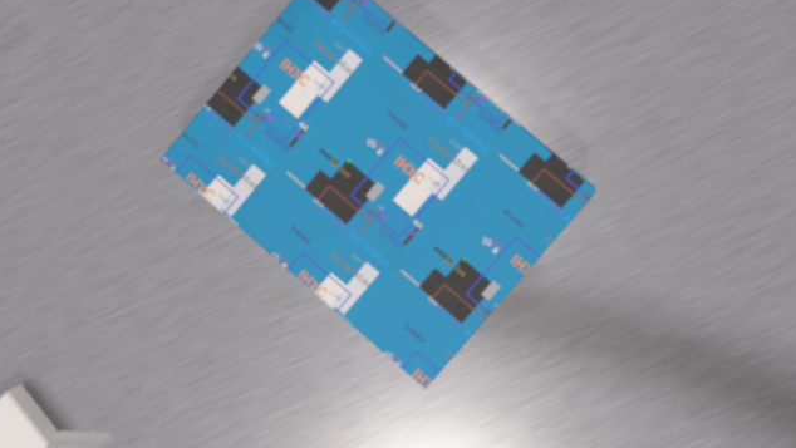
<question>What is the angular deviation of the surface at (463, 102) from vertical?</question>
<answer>90°</answer>
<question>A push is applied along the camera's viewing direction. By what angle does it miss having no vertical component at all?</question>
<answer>84°</answer>
